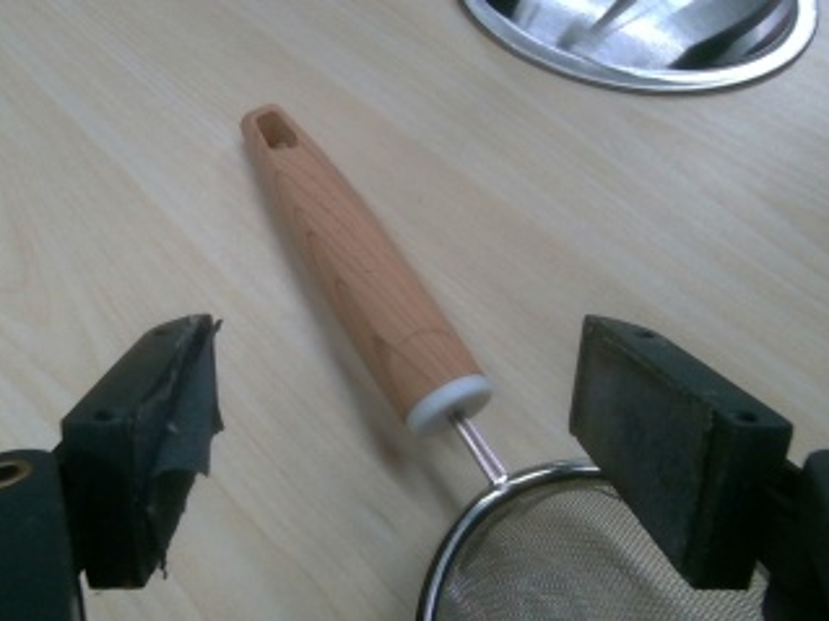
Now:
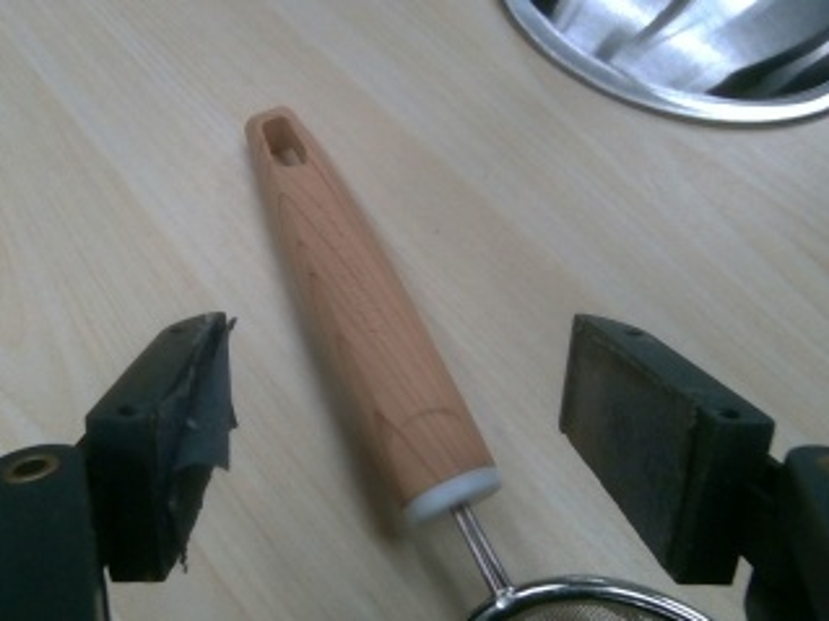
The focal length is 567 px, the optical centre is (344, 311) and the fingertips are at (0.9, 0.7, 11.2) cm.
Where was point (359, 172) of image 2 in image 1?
[347, 157]
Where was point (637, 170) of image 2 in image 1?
[597, 136]
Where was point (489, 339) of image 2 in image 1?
[475, 288]
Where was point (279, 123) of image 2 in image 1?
[270, 117]
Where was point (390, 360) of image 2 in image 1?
[384, 294]
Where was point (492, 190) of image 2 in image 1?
[467, 164]
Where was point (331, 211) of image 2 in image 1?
[323, 181]
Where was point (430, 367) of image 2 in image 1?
[420, 298]
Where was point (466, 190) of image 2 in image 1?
[443, 165]
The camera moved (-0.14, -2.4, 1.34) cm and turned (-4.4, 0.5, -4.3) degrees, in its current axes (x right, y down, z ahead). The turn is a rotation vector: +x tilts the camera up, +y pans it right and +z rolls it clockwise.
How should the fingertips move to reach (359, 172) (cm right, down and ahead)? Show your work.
In image 1: (347, 157)
Lens distortion: small
Corrected for the turn = (347, 157) rotated by (4.4, -0.5, 4.3) degrees = (356, 110)
Shift in y = 110 - 172 = -62 px
Pixels from centre = 110 - 311 = -201 px
Depth = (focal length * move down - pixels from centre * move ahead) / shift = (567 * (-2.4) - (-201) * 1.34) / (-62) = (-1360.8 - (-269.34)) / (-62) = -1091.46 / (-62) = 17.6 cm
Right of the camera = (x - centre x) * depth / focal length = (359 - 344) * 17.6 / 567 = 0.5 cm
Down from the camera = (y - centre y) * depth / focal length = (172 - 311) * 17.6 / 567 = -4.3 cm
Offset = (right, down, depth) - fingertips = (0.5, -4.3, 17.6) - (0.9, 0.7, 11.2) = (-0.4, -5.0, 6.4) cm
Would closing now pinch that exact spot? no
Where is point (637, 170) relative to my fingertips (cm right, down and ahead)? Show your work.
In image 1: (597, 136)
Lens distortion: small
Corrected for the turn = (597, 136) rotated by (4.4, -0.5, 4.3) degrees = (612, 108)
Shift in y = 108 - 170 = -62 px
Pixels from centre = 108 - 311 = -203 px
Depth = (focal length * move down - pixels from centre * move ahead) / shift = (567 * (-2.4) - (-203) * 1.34) / (-62) = (-1360.8 - (-272.02)) / (-62) = -1088.78 / (-62) = 17.6 cm
Right of the camera = (x - centre x) * depth / focal length = (637 - 344) * 17.6 / 567 = 9.1 cm
Down from the camera = (y - centre y) * depth / focal length = (170 - 311) * 17.6 / 567 = -4.4 cm
Offset = (right, down, depth) - fingertips = (9.1, -4.4, 17.6) - (0.9, 0.7, 11.2) = (8.2, -5.1, 6.4) cm
Would closing now pinch that exact spot? no
